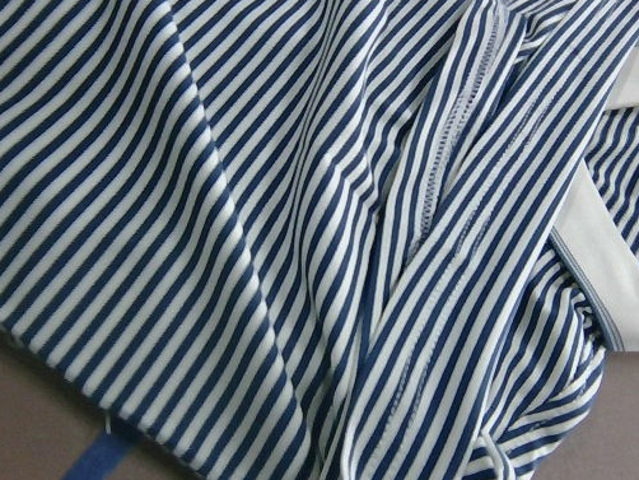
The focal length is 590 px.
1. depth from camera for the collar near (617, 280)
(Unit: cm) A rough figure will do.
~24 cm
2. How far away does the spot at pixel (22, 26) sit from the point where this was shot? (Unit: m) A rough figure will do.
~0.19 m
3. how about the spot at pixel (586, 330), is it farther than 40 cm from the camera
no
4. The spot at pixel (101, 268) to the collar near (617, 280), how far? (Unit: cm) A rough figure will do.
~20 cm
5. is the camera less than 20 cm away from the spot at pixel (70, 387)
yes
